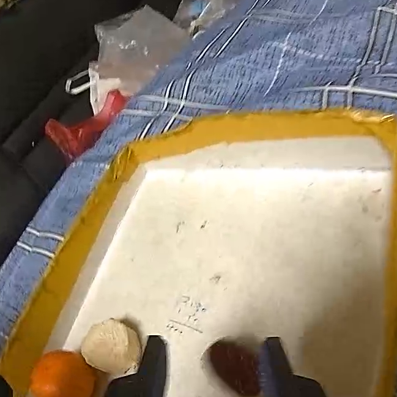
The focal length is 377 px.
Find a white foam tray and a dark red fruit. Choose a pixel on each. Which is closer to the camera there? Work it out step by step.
White foam tray: at (277, 218), depth ≈ 21.1 cm
Dark red fruit: at (234, 369), depth ≈ 17.4 cm
Depths: 17.4 < 21.1
Answer: dark red fruit
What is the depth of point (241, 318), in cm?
18.9
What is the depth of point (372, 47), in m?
0.251
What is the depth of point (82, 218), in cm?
23.4
